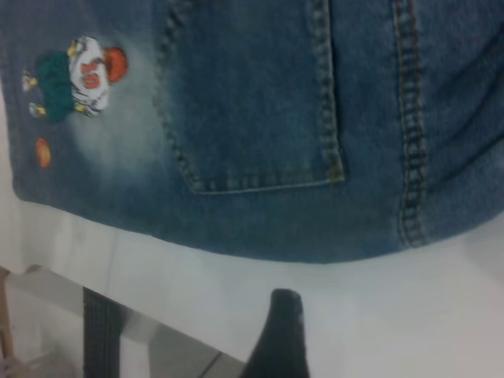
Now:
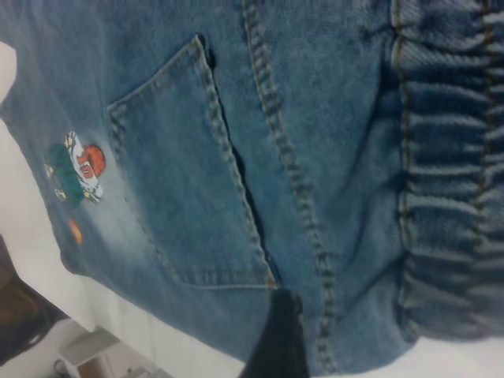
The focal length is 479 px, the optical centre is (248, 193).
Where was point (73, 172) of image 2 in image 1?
[68, 83]
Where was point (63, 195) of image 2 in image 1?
[41, 110]
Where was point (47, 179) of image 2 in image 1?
[22, 94]
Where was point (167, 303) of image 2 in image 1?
[171, 218]
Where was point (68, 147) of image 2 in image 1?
[71, 54]
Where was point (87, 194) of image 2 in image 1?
[80, 107]
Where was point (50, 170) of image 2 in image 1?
[32, 81]
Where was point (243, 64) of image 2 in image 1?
out of view
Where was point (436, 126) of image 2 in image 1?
out of view
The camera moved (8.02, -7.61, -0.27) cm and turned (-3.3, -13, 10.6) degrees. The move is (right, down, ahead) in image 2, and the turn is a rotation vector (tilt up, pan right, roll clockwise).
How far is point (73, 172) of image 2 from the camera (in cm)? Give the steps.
Match in image 1: (68, 83)
Lens distortion: small
Corrected for the turn = (68, 83) rotated by (3.3, 13, -10.6) degrees = (164, 85)
Disparity in x = 164 - 73 = 91 px
Pixels from centre = 164 - 248 = -84 px
Depth = (focal length * move right - pixels from centre * move ahead) / disparity = (479 * 8.02 - (-84) * (-0.27)) / 91 = (3841.58 - 22.68) / 91 = 3818.9 / 91 = 42.0 cm
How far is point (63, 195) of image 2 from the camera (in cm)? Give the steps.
Match in image 1: (41, 110)
Lens distortion: small
Corrected for the turn = (41, 110) rotated by (3.3, 13, -10.6) degrees = (145, 116)
Disparity in x = 145 - 63 = 82 px
Pixels from centre = 145 - 248 = -103 px
Depth = (focal length * move right - pixels from centre * move ahead) / disparity = (479 * 8.02 - (-103) * (-0.27)) / 82 = (3841.58 - 27.81) / 82 = 3813.77 / 82 = 46.5 cm
